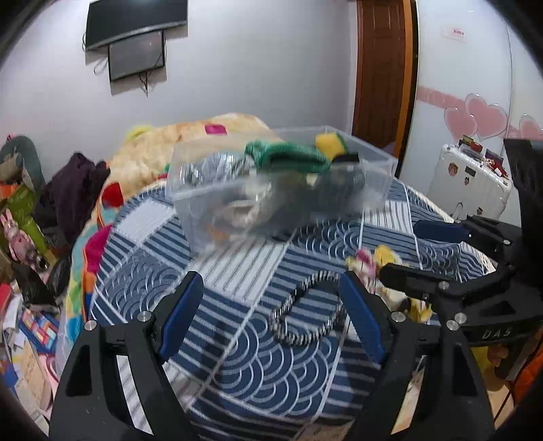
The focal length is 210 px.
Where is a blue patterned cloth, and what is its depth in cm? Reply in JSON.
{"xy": [240, 385], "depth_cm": 10.1}
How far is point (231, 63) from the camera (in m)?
1.219
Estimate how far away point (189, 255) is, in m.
0.194
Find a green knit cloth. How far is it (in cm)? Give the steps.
Position in the image: (278, 155)
Edge pixels: (287, 170), (288, 142)
Size in pixels = √((288 − 287)² + (170 − 142)²) = 28 px
Actual size ≈ 2.3 cm
Distance from the camera = focal length × actual size ÷ size in pixels = 210 × 2.3 ÷ 28 = 17.2 cm
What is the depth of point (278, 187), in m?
0.182
